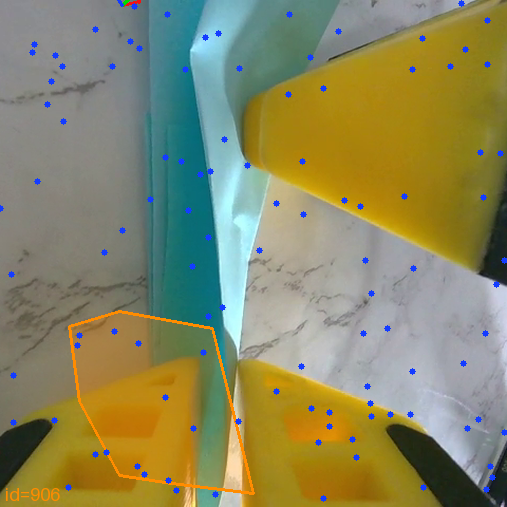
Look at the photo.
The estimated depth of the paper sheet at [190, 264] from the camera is 9 cm.
